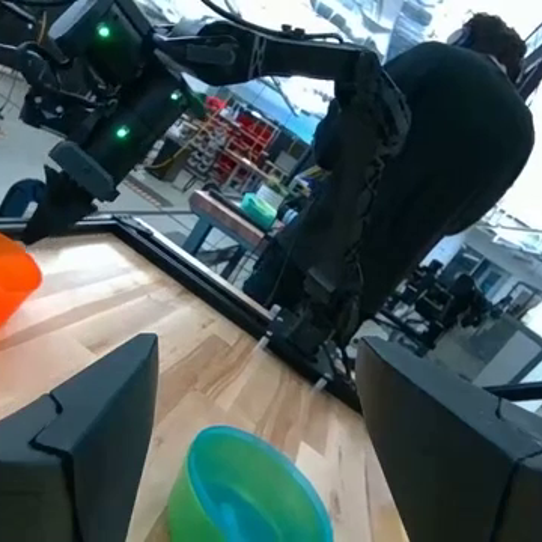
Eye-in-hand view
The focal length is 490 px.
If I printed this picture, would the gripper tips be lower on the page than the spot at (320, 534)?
No.

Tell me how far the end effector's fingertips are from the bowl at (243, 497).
About 32.9 cm from the bowl at (243, 497).

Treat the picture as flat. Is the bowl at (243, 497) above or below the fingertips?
In the picture, the bowl at (243, 497) is below the fingertips.

